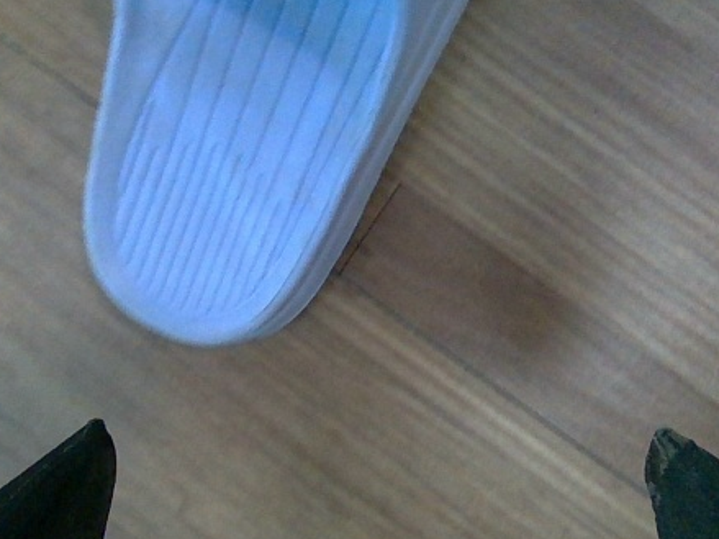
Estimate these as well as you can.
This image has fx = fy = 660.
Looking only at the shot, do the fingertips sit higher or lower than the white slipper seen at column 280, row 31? lower
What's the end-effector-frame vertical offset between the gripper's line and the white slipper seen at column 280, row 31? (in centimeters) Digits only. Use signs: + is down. -4.6
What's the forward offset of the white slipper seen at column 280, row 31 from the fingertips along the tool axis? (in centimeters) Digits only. 10.6
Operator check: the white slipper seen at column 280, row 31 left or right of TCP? left
